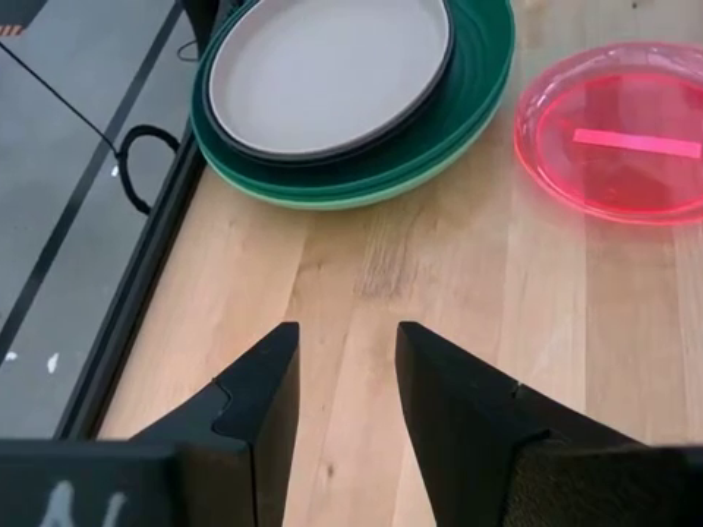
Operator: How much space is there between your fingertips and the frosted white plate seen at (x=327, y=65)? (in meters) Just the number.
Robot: 0.323
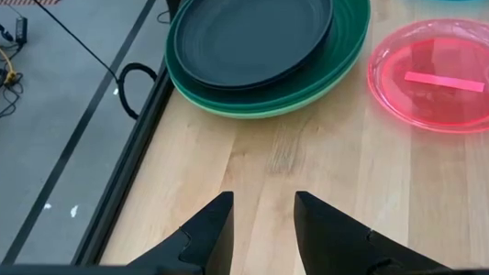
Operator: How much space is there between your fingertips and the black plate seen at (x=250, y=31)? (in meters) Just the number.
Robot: 0.318
